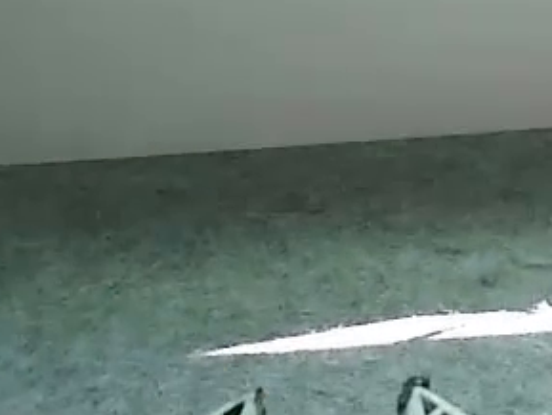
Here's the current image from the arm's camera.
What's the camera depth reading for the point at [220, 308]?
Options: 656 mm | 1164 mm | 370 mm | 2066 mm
370 mm

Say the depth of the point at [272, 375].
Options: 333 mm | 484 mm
333 mm

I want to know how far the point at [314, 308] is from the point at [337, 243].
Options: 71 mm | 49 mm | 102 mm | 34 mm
49 mm

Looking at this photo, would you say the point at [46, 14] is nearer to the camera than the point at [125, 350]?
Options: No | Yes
No

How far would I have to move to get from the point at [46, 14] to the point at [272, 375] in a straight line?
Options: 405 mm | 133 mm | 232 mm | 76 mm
232 mm

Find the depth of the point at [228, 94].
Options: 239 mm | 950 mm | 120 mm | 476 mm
476 mm

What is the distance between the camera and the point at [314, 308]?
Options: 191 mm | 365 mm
365 mm

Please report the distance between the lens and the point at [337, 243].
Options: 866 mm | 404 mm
404 mm

